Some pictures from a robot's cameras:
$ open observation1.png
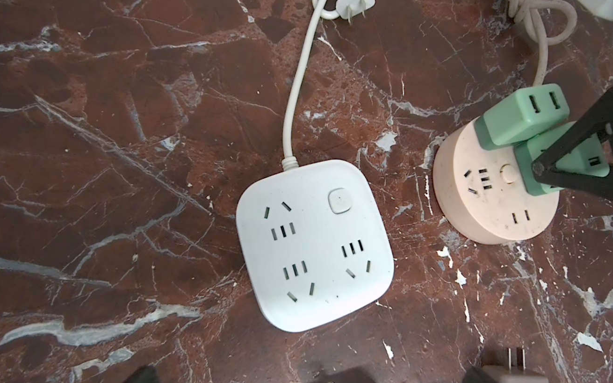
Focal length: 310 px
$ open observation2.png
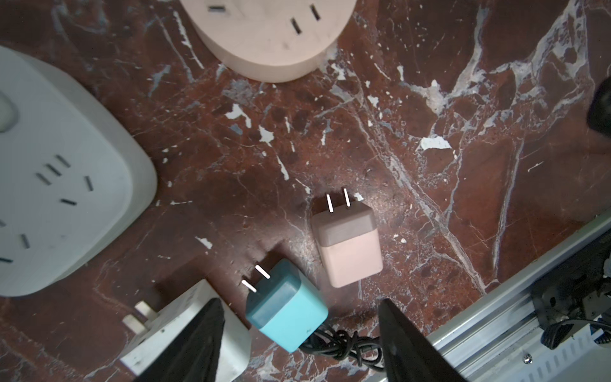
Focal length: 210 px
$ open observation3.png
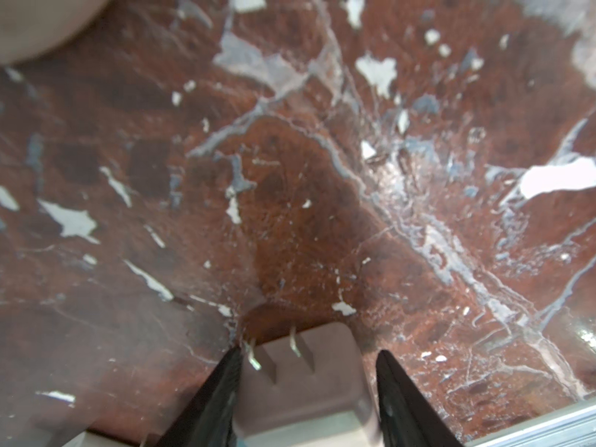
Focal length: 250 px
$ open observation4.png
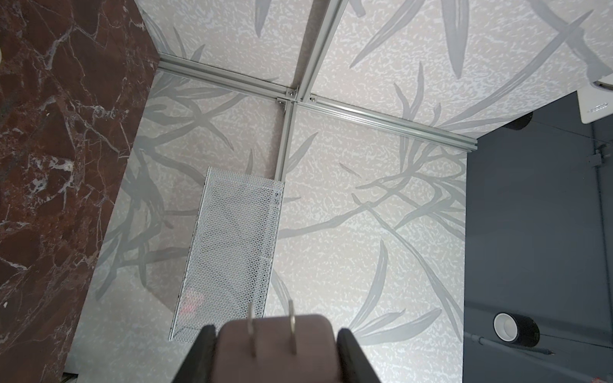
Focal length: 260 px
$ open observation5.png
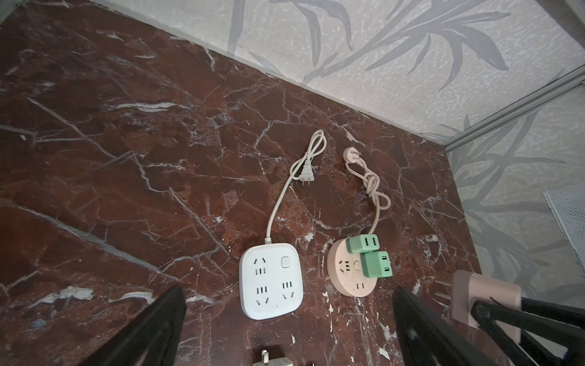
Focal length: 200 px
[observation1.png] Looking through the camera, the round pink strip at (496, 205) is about 24.4 centimetres away.
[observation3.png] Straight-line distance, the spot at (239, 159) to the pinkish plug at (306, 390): 6.4 centimetres.
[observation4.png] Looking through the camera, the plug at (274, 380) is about 7.4 centimetres away.
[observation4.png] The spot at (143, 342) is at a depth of 56.0 centimetres.
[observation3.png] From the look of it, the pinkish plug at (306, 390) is 7.4 centimetres from the camera.
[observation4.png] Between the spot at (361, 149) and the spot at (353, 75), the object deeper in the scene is the spot at (361, 149).
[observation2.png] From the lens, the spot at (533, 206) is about 19.9 centimetres away.
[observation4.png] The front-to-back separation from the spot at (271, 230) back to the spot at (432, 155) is 22.0 centimetres.
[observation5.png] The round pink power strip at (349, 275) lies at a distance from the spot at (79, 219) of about 42.5 centimetres.
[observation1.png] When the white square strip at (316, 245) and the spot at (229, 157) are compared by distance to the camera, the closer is the white square strip at (316, 245).
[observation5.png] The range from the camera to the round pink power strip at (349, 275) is 38.1 centimetres.
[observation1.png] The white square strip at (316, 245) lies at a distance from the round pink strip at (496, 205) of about 14.9 centimetres.
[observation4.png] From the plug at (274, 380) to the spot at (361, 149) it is 74.5 centimetres.
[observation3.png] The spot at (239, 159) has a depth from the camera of 6.1 centimetres.
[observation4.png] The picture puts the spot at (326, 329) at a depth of 8.6 centimetres.
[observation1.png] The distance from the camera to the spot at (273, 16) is 27.8 centimetres.
